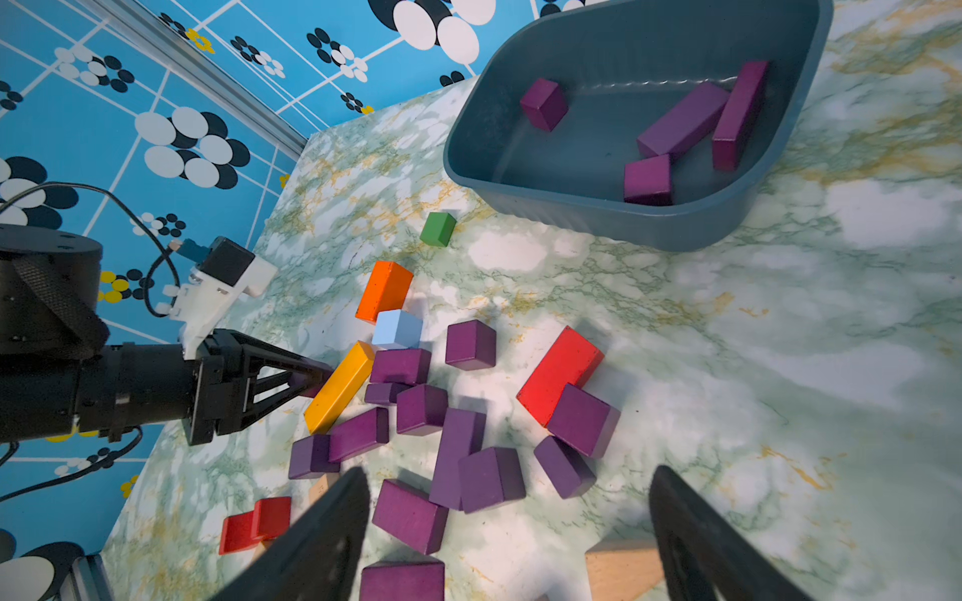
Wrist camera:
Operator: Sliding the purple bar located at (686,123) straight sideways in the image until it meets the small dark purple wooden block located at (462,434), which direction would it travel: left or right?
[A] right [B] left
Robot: [B]
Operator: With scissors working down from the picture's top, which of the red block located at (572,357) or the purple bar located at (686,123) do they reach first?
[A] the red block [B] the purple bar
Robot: [B]
